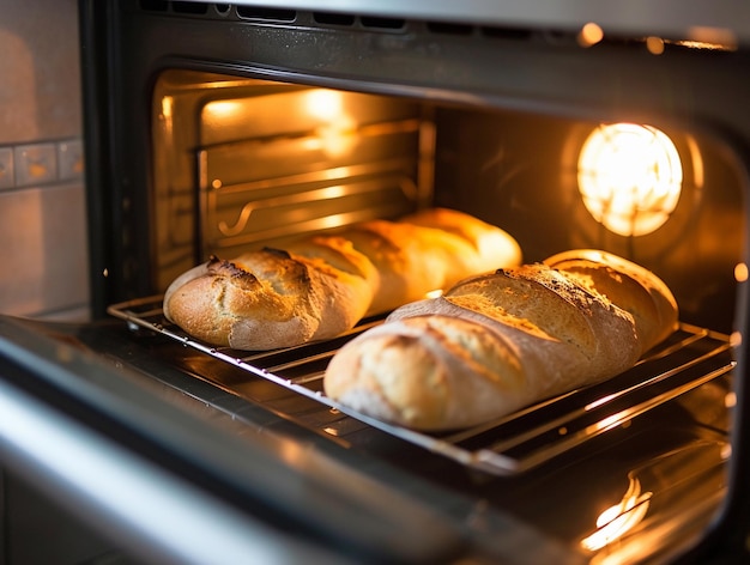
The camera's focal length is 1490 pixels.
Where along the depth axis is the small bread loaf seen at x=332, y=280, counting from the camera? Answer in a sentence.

From where the picture was taken, the small bread loaf seen at x=332, y=280 is about 47.4 inches away.

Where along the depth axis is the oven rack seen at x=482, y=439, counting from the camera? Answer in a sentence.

From where the picture was taken, the oven rack seen at x=482, y=439 is about 42.2 inches away.

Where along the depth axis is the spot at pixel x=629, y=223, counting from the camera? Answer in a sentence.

From where the picture was taken, the spot at pixel x=629, y=223 is about 51.1 inches away.

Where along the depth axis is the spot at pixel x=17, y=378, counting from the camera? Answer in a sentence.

From where the picture was taken, the spot at pixel x=17, y=378 is about 39.3 inches away.

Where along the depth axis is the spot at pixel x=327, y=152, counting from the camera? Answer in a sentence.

From where the picture was taken, the spot at pixel x=327, y=152 is about 54.4 inches away.

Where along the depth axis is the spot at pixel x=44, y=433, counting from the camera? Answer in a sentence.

From where the picture was taken, the spot at pixel x=44, y=433 is about 37.0 inches away.

